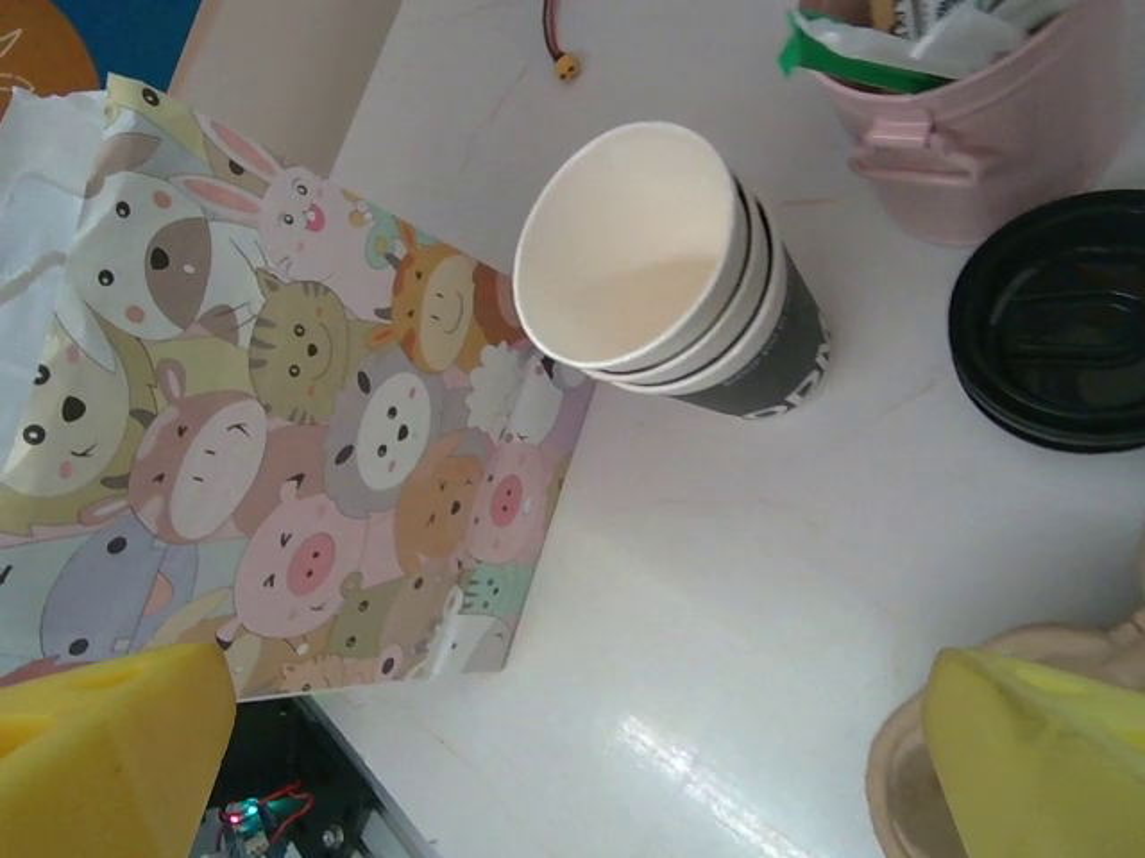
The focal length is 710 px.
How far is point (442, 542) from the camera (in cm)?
33.9
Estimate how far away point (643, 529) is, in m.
0.372
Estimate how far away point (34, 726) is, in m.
0.071
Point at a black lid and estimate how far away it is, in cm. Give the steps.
Pixel: (1047, 304)
Opposite edges: (1047, 206), (1047, 445)
Size in the image = 445 - 206 = 239 px
Physical size ≈ 8.7 cm
Distance from the camera = focal length * physical size / size in the image = 710 * 8.7 / 239 = 25.8 cm
